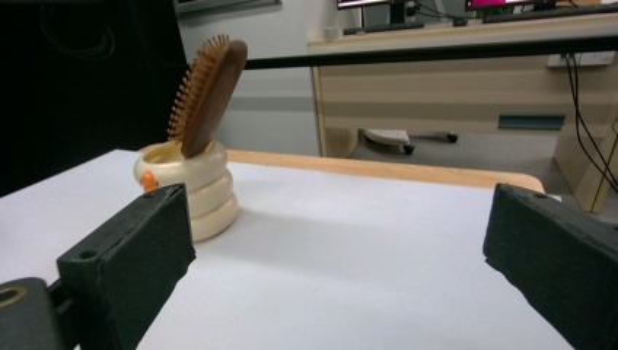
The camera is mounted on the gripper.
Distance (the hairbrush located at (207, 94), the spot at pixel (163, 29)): 1.412 meters
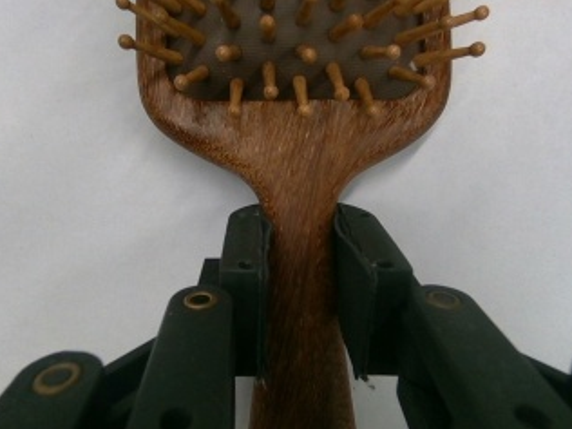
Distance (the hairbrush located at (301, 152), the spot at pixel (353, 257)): 0.027 meters
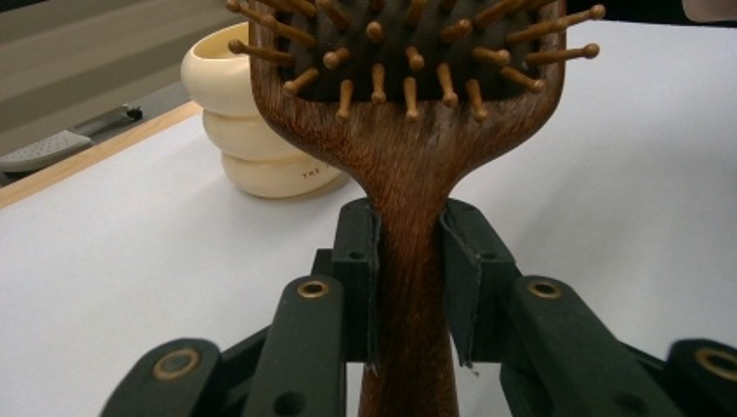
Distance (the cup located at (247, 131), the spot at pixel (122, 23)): 1.264 meters
